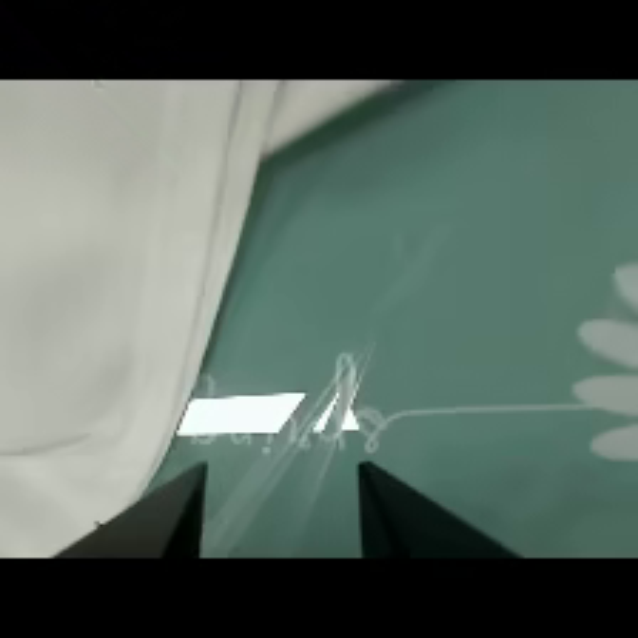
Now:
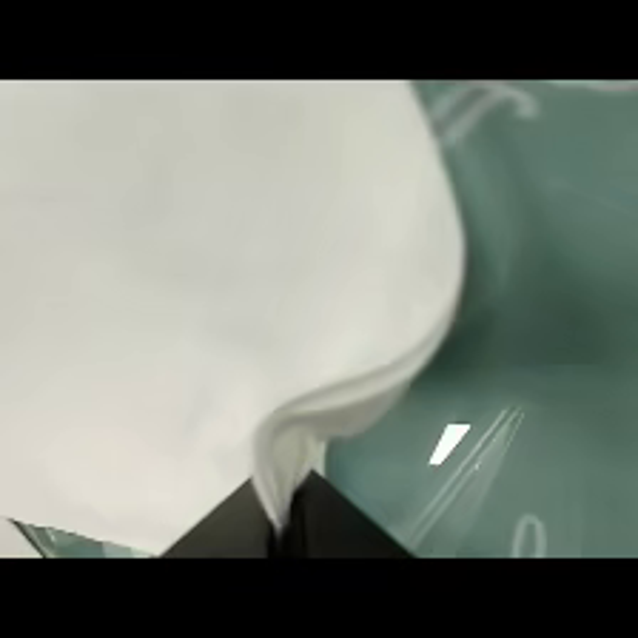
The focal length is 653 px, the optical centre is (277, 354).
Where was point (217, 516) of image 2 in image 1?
on the gripper
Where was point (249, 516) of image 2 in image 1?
on the gripper
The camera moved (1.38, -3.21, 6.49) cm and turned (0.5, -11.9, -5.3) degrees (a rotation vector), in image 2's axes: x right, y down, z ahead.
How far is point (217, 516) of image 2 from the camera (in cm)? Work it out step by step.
In image 1: it moves with the camera, so can't triangulate
Depth by eye ≈ 14.8 cm
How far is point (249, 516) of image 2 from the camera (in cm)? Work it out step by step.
In image 1: it moves with the camera, so can't triangulate
Depth by eye ≈ 14.9 cm
